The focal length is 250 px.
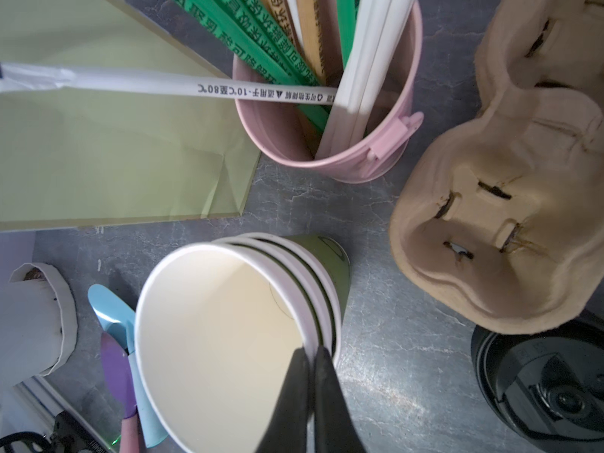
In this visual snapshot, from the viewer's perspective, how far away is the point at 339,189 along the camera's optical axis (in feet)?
0.77

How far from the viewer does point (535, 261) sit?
0.485 ft

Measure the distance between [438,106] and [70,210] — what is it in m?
0.25

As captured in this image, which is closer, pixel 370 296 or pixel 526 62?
pixel 526 62

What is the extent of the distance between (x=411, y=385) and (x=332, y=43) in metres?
0.26

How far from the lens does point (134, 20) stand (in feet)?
0.40

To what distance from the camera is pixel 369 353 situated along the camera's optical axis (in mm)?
235

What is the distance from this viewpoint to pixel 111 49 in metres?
0.12

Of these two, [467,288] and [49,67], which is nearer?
[49,67]

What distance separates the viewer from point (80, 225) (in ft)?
0.46

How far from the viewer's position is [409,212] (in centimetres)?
15.9

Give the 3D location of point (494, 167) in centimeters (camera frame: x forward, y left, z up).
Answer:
(15.8, -12.3, 3.5)

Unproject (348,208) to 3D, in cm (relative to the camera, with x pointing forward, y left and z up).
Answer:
(23.2, -4.3, 1.6)

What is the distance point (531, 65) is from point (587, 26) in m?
0.03

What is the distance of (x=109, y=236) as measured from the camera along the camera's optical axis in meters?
0.36

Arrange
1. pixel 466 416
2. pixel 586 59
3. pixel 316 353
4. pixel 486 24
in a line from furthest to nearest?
pixel 466 416
pixel 486 24
pixel 586 59
pixel 316 353

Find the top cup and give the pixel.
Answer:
(217,333)

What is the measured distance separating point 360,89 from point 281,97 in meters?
0.04
